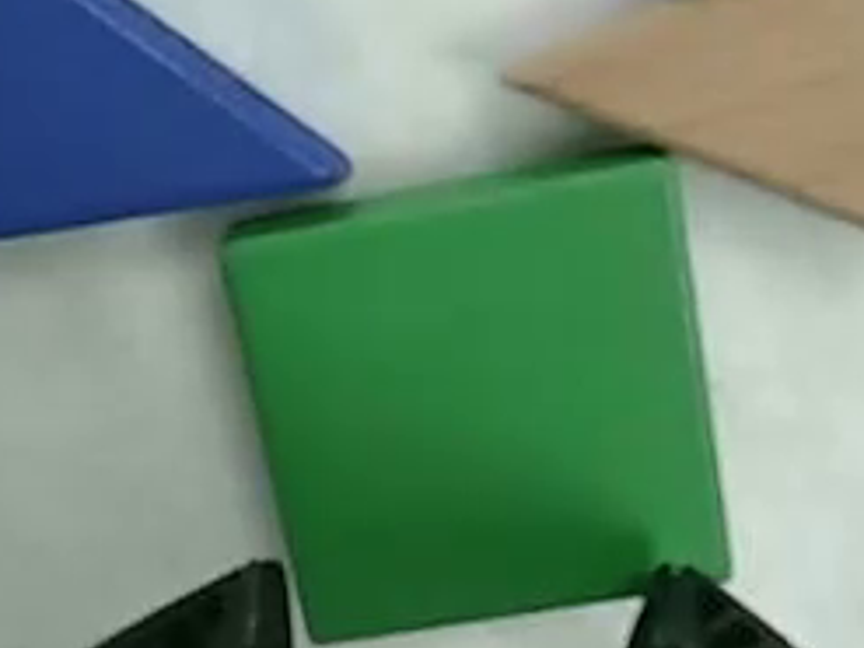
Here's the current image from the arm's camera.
<question>Report the vector from the camera to the wood-coloured triangle as three numbers in cm, with axes x right, y down, z forward.</question>
<answer>3.4, -2.2, 11.3</answer>
<question>Find the green square in the camera frame (x right, y down, z forward) and report its coordinates in cm.</question>
<answer>0.7, 0.2, 12.2</answer>
